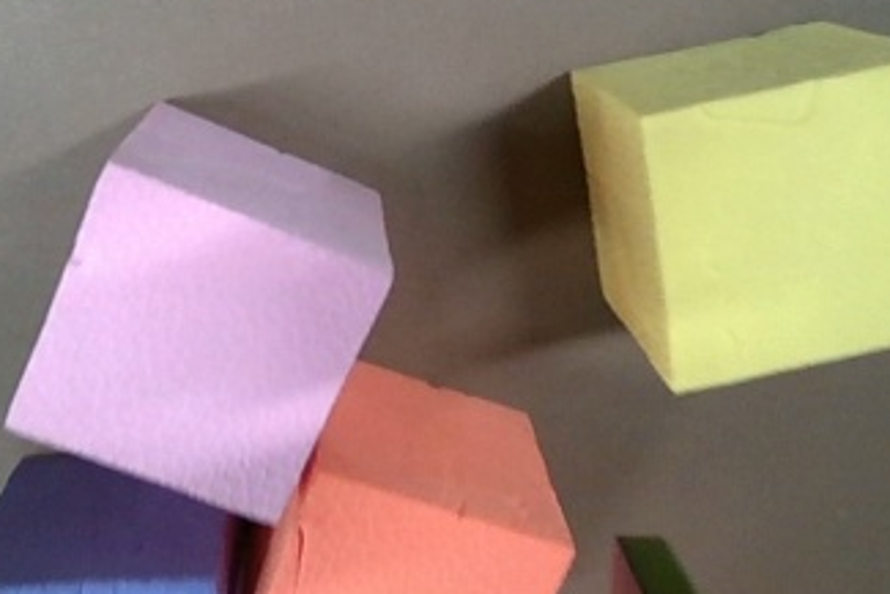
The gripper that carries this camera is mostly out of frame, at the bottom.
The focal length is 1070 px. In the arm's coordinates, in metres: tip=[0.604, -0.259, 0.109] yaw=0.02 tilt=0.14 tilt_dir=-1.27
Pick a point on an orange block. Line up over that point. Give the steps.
Orange block: pixel (403, 562)
Going straight down, the gripper lands at: (305, 439)
Gap right in the picture ≈ 0.019 m
Gap up in the picture ≈ -0.031 m
Picture right, in the arm's axes = (cos(yaw), sin(yaw)) = (cos(0.02), sin(0.02)) = (1.000, 0.020)
Picture up, in the arm's axes = (-sin(yaw), cos(yaw)) = (-0.020, 1.000)
Move = gap right * picture right + gap up * picture up = 0.019 * (1.000, 0.020) + (-0.031) * (-0.020, 1.000) = (0.020, -0.031) m
New position = tip + move = (0.604, -0.259) + (0.020, -0.031) = (0.624, -0.290) m
Length of the move = sqrt(0.020^2 + (-0.031)^2) = 0.037 m
Lined up to begin with (within 0.02 m)? 0.037 >= 0.02, so no
